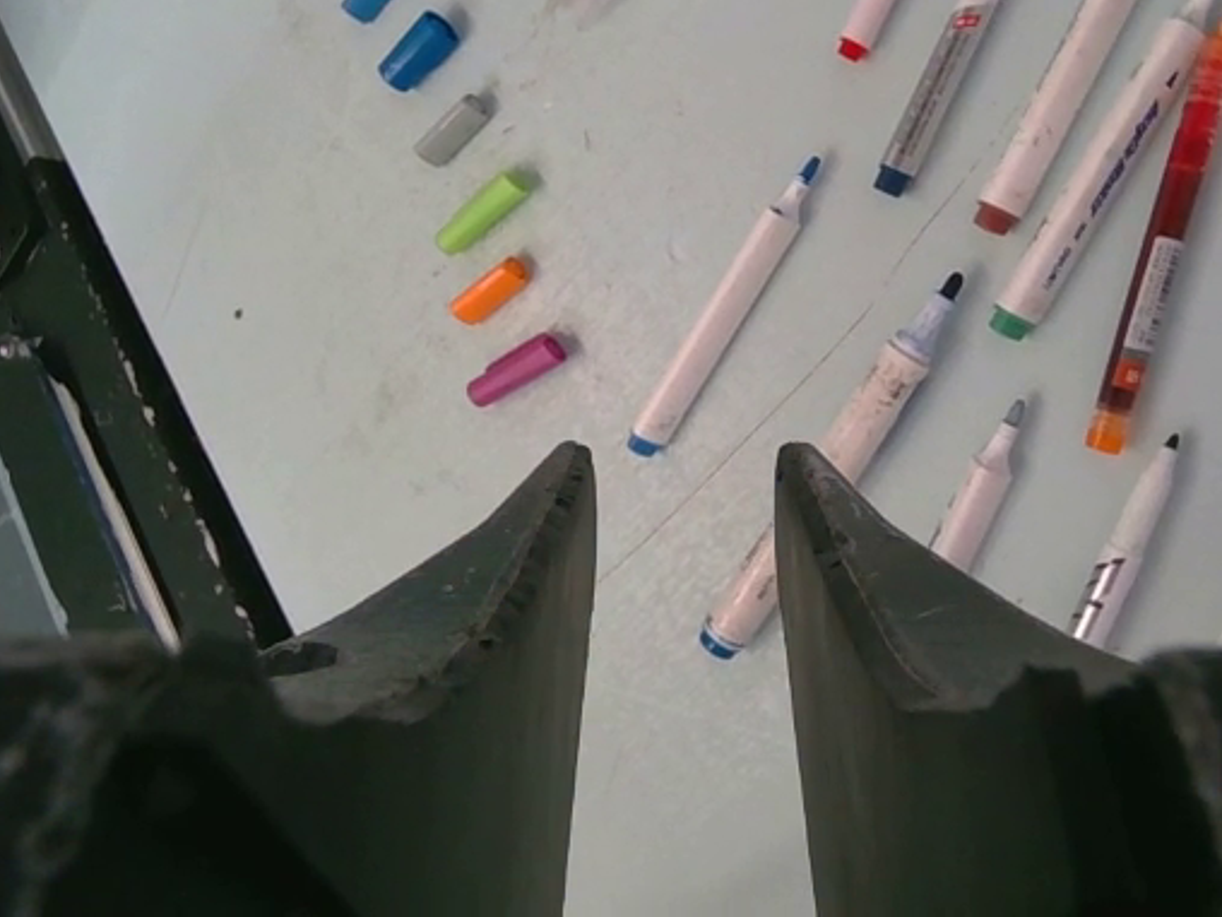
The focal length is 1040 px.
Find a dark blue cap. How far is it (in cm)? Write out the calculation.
Pixel: (426, 44)
Edges: (391, 86), (446, 22)
Size in pixels = √((446 - 391)² + (86 - 22)²) = 84 px
True size ≈ 3.3 cm
Depth = focal length · true size / size in pixels = 1040 · 3.3 / 84 = 40.9 cm
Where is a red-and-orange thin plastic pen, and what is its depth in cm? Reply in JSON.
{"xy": [1148, 292], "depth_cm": 26.7}
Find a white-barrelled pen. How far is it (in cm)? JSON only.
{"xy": [987, 484], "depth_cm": 28.7}
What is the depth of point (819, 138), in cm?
32.4
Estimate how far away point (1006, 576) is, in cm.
29.0
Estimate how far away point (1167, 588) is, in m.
0.269
